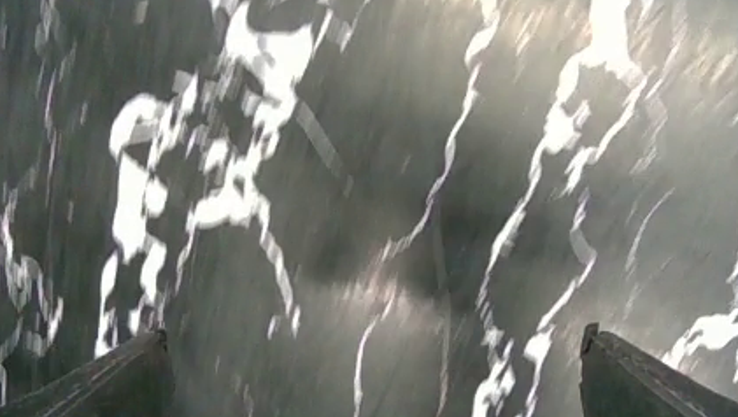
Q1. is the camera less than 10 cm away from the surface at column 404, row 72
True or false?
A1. false

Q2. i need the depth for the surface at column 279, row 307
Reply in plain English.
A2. Roughly 25.4 cm from the viewpoint.

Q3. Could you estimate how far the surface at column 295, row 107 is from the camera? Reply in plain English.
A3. Roughly 24.4 cm.

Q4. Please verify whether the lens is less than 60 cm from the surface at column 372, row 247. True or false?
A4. true

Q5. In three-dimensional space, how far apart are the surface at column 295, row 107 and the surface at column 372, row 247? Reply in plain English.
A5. It comes to 5.1 cm.

